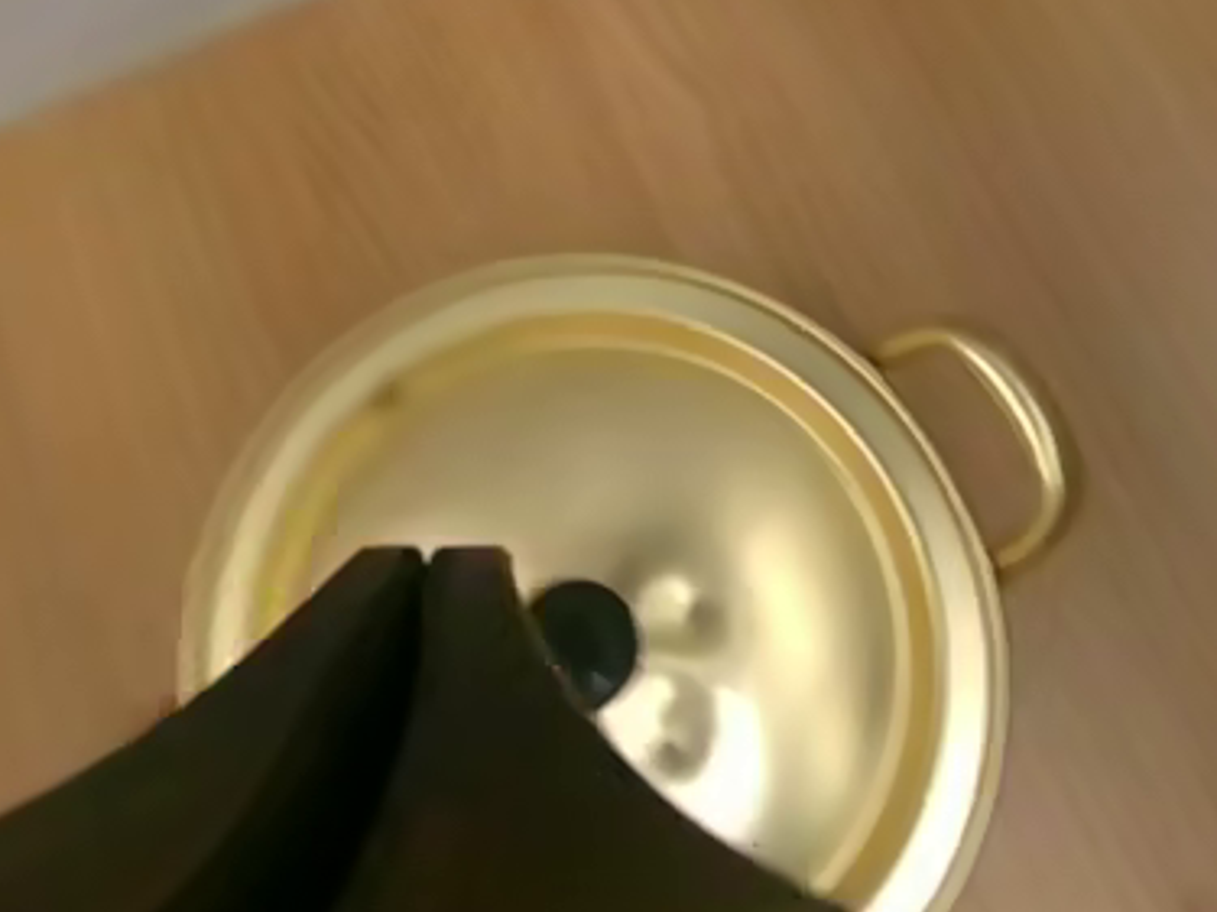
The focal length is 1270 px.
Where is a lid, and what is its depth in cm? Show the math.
Pixel: (741, 537)
Opposite edges: (278, 402), (1006, 680)
Size in the image = √((1006 - 278)² + (680 - 402)²) = 779 px
Real size ≈ 16.6 cm
Distance = focal length · real size / size in the image = 1270 · 16.6 / 779 = 27.1 cm
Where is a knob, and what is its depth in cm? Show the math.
Pixel: (585, 634)
Opposite edges: (568, 580), (619, 696)
Size in the image = √((619 - 568)² + (696 - 580)²) = 127 px
Real size ≈ 2.3 cm
Distance = focal length · real size / size in the image = 1270 · 2.3 / 127 = 23.0 cm
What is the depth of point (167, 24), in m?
0.376
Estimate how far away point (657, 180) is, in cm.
36.4
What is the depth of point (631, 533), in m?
0.268
